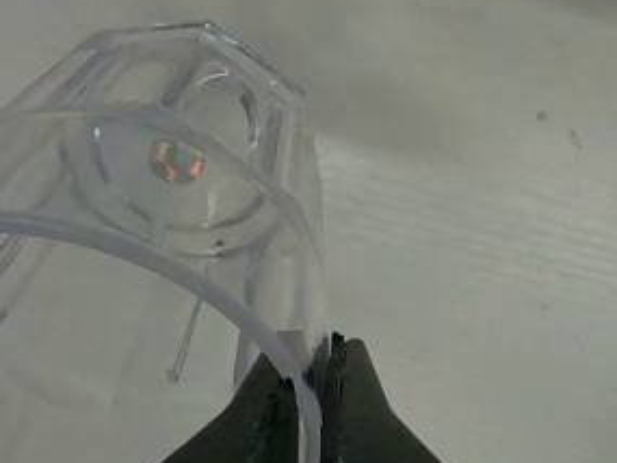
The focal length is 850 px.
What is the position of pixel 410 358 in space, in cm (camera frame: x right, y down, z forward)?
(3.6, 4.4, 29.1)

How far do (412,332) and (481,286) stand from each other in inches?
1.15

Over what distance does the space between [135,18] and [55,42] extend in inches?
1.17

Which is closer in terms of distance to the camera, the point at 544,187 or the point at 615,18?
the point at 615,18

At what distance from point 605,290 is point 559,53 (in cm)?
7.8

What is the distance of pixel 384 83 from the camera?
0.261 metres

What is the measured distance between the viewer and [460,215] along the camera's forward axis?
0.270 m

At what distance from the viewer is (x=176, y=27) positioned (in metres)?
0.270

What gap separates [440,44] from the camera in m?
0.253

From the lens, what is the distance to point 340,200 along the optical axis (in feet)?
0.910

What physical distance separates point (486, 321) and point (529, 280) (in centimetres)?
2.1

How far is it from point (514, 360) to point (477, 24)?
0.112 metres

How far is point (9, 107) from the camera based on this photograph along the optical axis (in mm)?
292

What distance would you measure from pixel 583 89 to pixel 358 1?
0.237ft

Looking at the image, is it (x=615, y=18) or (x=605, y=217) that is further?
(x=605, y=217)

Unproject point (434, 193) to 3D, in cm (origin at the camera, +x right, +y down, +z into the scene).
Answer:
(4.0, -1.2, 26.9)

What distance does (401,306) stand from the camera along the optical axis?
285 millimetres

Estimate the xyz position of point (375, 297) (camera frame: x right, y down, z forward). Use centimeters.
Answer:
(2.3, 2.2, 28.6)

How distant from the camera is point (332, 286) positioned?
0.289 metres

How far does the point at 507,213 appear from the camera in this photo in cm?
26.6
